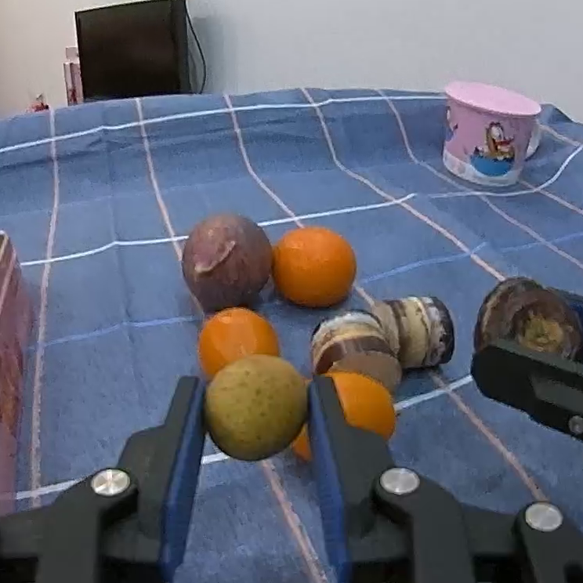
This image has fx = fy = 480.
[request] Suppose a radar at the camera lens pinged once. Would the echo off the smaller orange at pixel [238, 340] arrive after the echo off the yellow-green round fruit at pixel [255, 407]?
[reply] yes
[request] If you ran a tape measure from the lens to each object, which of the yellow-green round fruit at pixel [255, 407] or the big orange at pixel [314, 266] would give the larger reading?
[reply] the big orange
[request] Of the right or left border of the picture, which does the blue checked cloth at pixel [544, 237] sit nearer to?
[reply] right
